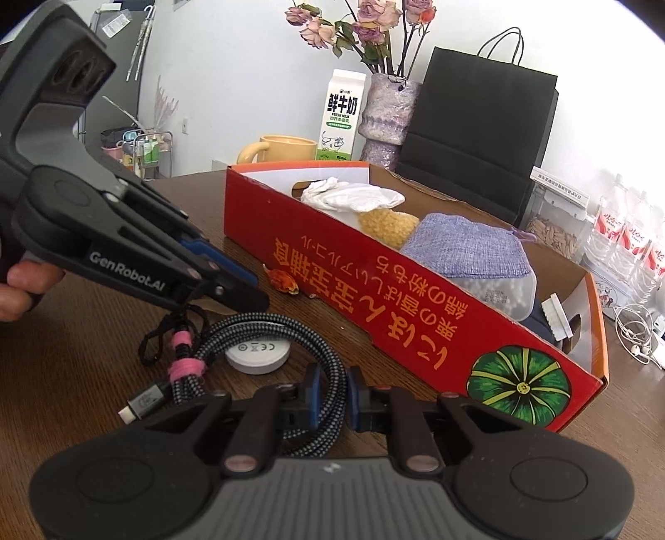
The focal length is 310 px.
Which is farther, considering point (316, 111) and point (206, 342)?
point (316, 111)

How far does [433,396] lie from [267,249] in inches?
6.63

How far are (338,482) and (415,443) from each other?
2.2 cm

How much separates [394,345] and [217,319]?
11.7cm

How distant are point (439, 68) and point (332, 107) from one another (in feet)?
0.755

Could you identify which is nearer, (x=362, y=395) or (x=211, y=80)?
(x=362, y=395)

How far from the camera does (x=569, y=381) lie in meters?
0.115

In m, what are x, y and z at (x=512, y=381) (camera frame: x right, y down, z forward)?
(0.094, 0.043, 0.139)

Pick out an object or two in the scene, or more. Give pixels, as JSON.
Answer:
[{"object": "braided cable", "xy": [328, 398]}]

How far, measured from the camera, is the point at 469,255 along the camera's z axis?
0.183 m

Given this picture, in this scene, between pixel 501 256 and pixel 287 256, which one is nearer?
pixel 501 256

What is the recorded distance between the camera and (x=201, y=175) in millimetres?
476

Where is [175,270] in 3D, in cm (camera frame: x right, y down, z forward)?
(-6.2, -1.2, 11.0)

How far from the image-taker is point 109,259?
0.088 metres

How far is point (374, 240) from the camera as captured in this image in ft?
0.560

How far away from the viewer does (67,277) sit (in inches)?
7.65

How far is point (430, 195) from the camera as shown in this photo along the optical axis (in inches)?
14.17

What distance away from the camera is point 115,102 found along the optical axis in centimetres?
165.4
